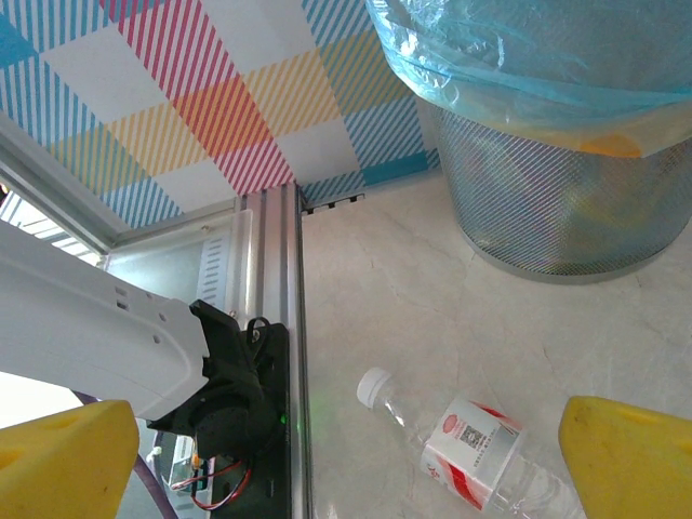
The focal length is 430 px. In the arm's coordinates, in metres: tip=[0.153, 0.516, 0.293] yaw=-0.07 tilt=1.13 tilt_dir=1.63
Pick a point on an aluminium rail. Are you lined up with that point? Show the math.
Aluminium rail: at (288, 276)
Spot straight below the gripper: below the image
Offset right in the image ≈ -0.140 m
Offset up in the image ≈ 0.253 m
Image right, in the arm's axes = (cos(yaw), sin(yaw)) = (cos(-0.07), sin(-0.07)) = (0.998, -0.070)
Image up, in the arm's axes = (-sin(yaw), cos(yaw)) = (0.070, 0.998)
Move = offset right × image right + offset up × image up = -0.140 × (0.998, -0.070) + 0.253 × (0.070, 0.998) = (-0.122, 0.262) m
Target = tip + move = (0.153, 0.516) + (-0.122, 0.262) = (0.031, 0.778) m
Length of the move = √((-0.122)² + 0.262²) = 0.289 m
Lined up (within 0.02 m)? 0.289 ≥ 0.02, so no
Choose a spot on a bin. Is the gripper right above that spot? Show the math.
Bin: at (562, 207)
Spot straight below the gripper: below the image
Offset right in the image ≈ 0.118 m
Offset up in the image ≈ 0.183 m
Image right, in the arm's axes = (cos(yaw), sin(yaw)) = (cos(-0.07), sin(-0.07)) = (0.998, -0.070)
Image up, in the arm's axes = (-sin(yaw), cos(yaw)) = (0.070, 0.998)
Move = offset right × image right + offset up × image up = 0.118 × (0.998, -0.070) + 0.183 × (0.070, 0.998) = (0.131, 0.174) m
Target = tip + move = (0.153, 0.516) + (0.131, 0.174) = (0.284, 0.690) m
Length of the move = √(0.131² + 0.174²) = 0.218 m
Lined up (within 0.02 m)? 0.218 ≥ 0.02, so no
